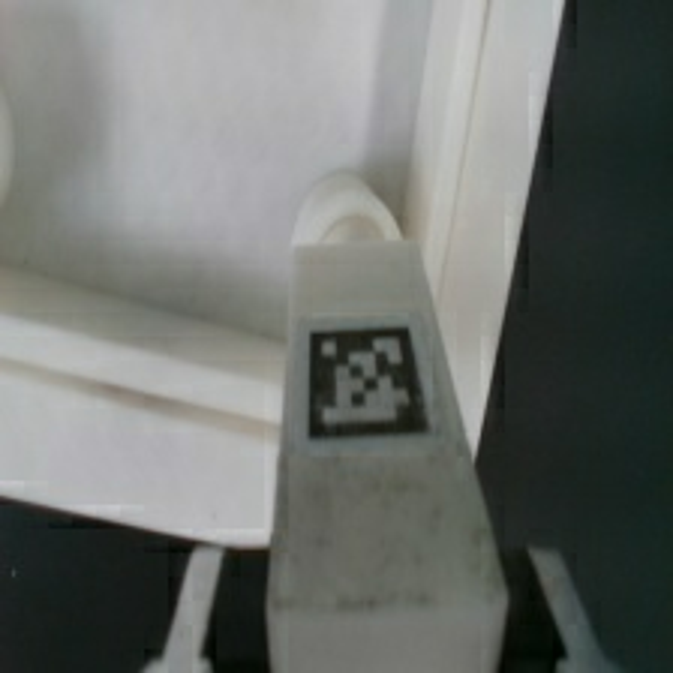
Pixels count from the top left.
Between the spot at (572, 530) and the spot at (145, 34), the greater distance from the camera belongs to the spot at (572, 530).
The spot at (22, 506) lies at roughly 16 cm from the camera.
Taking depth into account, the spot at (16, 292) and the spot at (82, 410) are 3 cm apart.
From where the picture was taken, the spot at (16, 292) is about 13 cm away.
